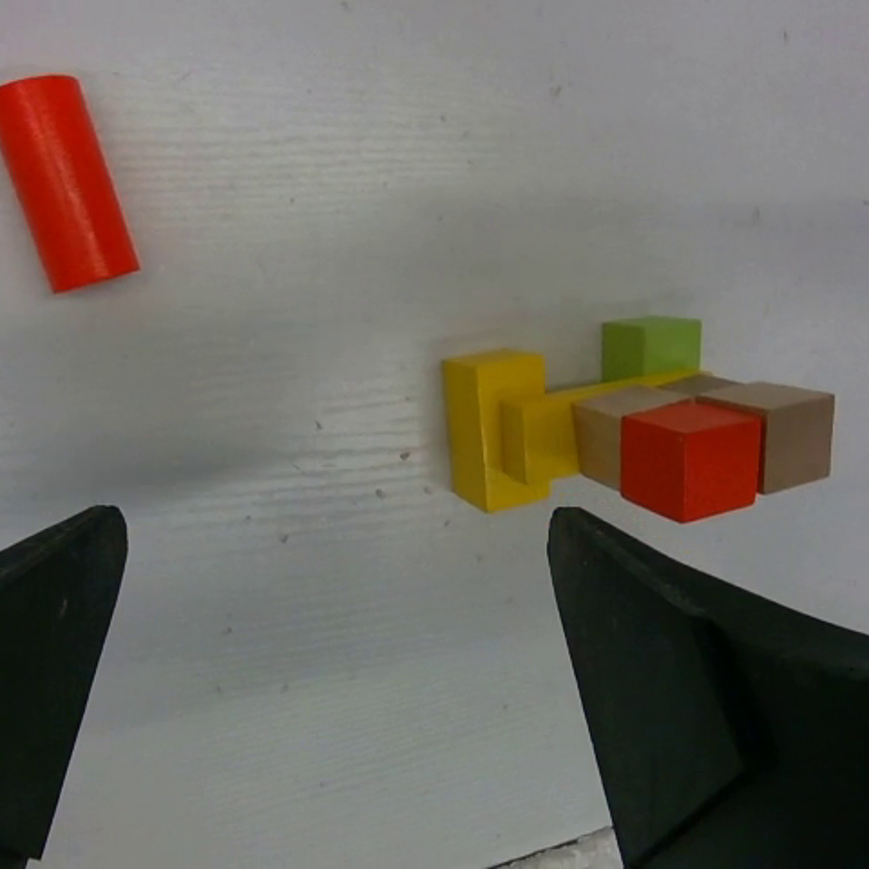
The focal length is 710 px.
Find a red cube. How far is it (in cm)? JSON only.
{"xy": [692, 458], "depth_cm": 18.3}
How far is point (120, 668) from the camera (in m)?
0.229
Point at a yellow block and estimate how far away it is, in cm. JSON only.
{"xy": [493, 426], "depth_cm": 22.9}
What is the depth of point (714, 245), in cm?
28.1
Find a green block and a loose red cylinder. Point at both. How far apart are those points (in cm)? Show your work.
Green block: pixel (654, 344), depth ~ 24.5 cm
Loose red cylinder: pixel (58, 180), depth ~ 17.7 cm
Offset in the image plane ~ 18.1 cm
Depth offset = 24.5 - 17.7 = 6.8 cm
Straight-line distance = sqrt(offset in the image plane**2 + depth offset**2) = sqrt(18.1**2 + 6.8**2) = 19.3 cm
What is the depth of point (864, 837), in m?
0.061
